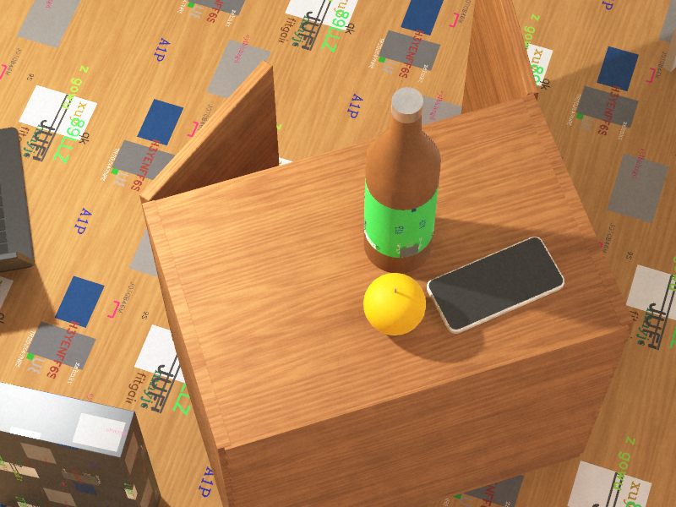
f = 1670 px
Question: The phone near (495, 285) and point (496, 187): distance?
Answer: 13 cm

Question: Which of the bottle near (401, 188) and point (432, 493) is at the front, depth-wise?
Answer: The bottle near (401, 188)

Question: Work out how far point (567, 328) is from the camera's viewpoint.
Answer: 181 cm

